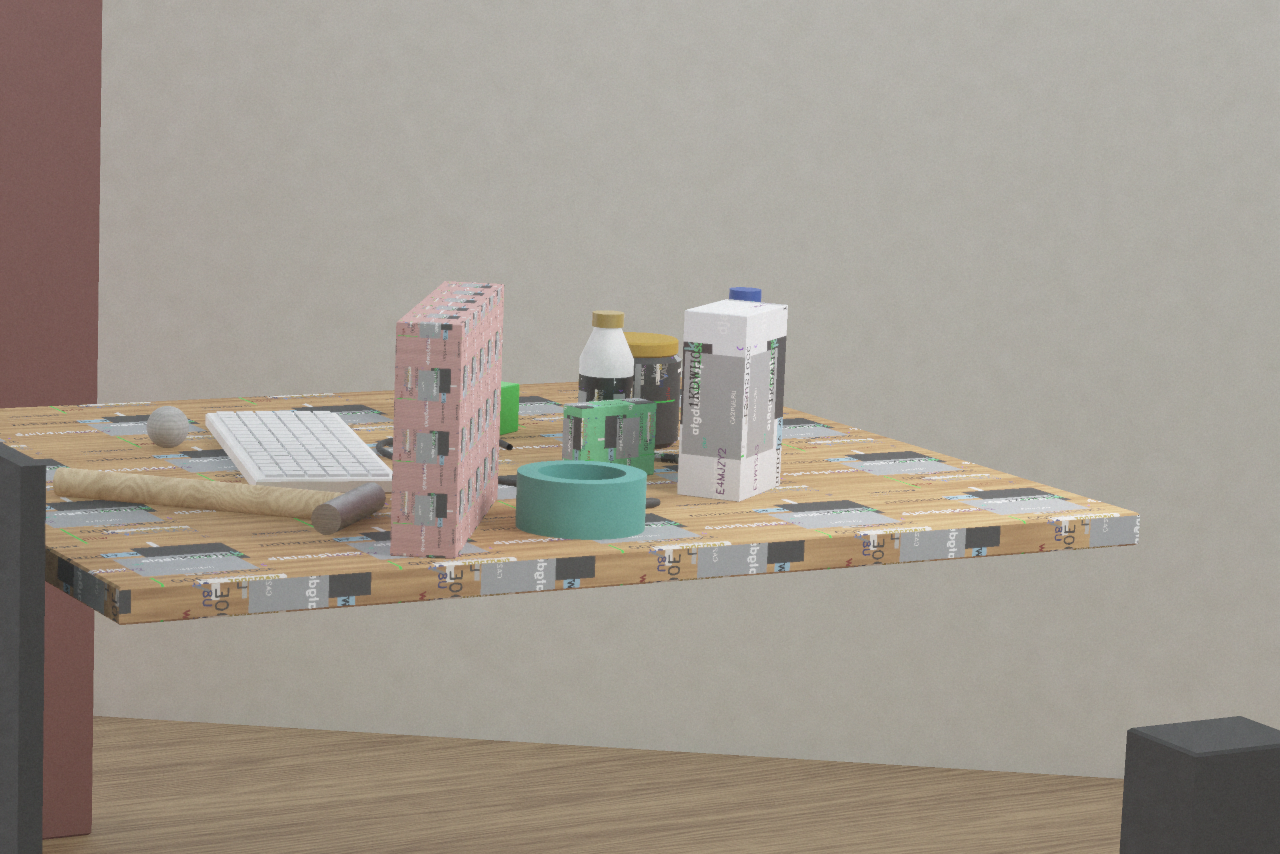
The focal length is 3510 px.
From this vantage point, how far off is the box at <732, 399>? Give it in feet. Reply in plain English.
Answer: The camera is 10.3 ft from the box at <732, 399>.
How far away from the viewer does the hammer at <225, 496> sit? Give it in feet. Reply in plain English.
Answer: Depth: 9.8 ft.
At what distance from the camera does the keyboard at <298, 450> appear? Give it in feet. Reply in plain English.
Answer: Roughly 10.6 ft.
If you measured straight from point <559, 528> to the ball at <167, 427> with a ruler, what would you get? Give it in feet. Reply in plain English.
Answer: Just about 1.7 ft.
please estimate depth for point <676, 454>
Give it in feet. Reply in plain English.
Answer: Looks like 10.9 ft.
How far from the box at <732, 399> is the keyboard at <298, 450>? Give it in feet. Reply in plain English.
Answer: I get 1.3 ft.
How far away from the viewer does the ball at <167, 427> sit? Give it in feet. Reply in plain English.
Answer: Depth: 10.8 ft.
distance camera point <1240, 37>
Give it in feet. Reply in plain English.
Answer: Depth: 18.0 ft.
